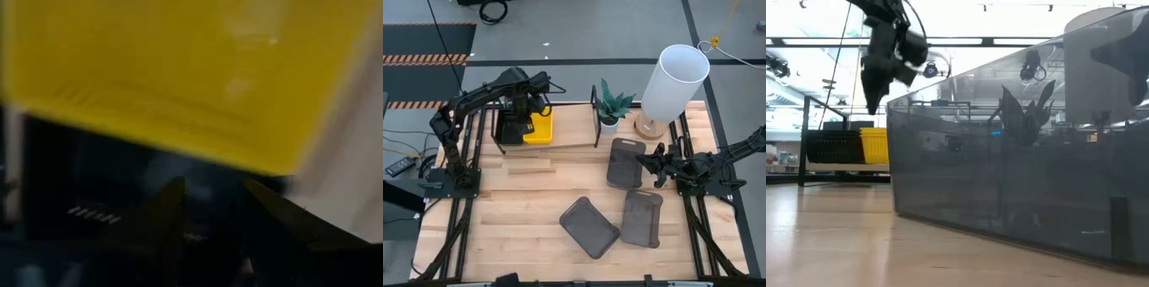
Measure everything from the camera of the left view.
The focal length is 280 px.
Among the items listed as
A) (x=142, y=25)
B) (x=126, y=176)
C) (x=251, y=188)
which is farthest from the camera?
(x=126, y=176)

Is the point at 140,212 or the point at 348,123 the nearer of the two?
the point at 140,212

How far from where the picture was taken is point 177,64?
20.5 cm

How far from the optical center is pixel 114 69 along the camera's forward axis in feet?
0.650

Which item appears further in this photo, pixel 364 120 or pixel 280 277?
pixel 364 120

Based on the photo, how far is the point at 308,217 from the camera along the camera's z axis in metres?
0.071

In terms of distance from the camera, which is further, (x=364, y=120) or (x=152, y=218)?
(x=364, y=120)

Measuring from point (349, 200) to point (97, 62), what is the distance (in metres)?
0.291

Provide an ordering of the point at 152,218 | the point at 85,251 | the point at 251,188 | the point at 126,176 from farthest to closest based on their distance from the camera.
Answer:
the point at 126,176 > the point at 251,188 > the point at 152,218 > the point at 85,251

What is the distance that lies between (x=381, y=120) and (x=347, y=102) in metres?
0.044

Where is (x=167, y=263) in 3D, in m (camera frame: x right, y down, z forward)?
(-0.006, 0.029, 0.065)

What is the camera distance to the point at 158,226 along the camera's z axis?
6.5 cm

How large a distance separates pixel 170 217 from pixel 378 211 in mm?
332

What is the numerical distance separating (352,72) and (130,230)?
0.243 meters

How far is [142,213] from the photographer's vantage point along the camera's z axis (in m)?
0.072

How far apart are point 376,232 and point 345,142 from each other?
143 mm

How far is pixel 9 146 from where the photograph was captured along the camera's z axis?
245mm

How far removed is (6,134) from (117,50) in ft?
0.435

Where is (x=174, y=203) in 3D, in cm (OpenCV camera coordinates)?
(-0.5, 1.7, 7.9)

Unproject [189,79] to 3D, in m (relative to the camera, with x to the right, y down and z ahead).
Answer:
(-0.002, -0.048, 0.209)

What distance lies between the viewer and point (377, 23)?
215mm

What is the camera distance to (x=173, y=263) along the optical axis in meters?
0.076

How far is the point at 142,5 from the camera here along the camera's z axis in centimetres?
18.5
